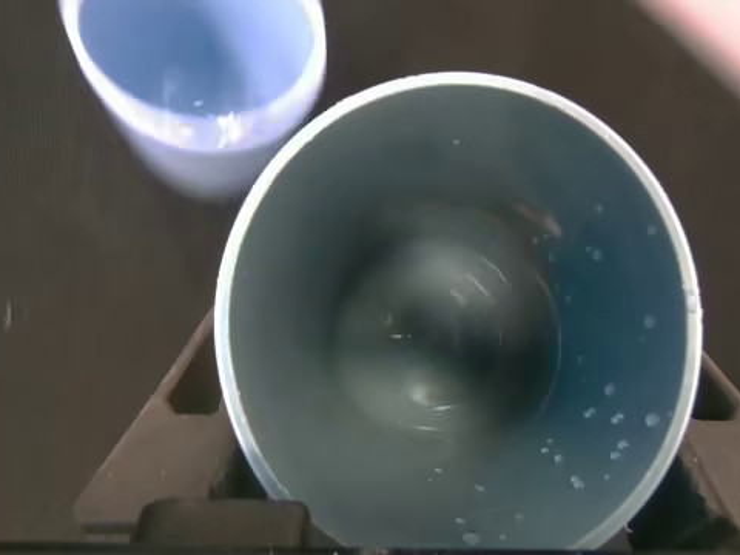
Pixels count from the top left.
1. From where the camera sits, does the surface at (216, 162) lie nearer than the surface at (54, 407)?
yes
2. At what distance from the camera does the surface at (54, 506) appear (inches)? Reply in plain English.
The camera sees the surface at (54, 506) at a depth of 9 inches.
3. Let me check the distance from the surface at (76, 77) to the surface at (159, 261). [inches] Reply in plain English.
A straight line from the surface at (76, 77) to the surface at (159, 261) would be 4 inches long.
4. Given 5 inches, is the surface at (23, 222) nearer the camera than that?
no
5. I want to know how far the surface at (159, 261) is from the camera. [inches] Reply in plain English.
The surface at (159, 261) appears at a camera distance of 10 inches.
